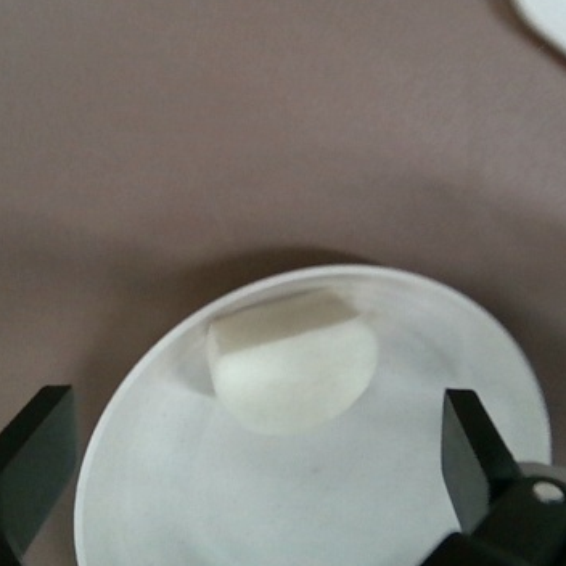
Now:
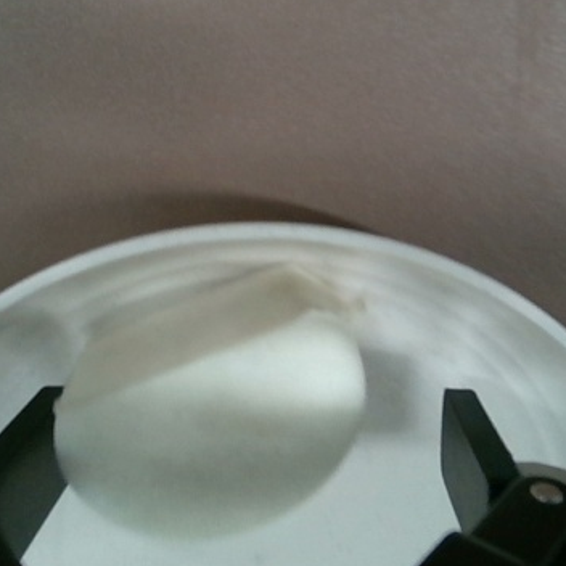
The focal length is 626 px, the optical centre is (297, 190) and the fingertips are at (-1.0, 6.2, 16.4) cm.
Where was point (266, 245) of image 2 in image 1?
[313, 279]
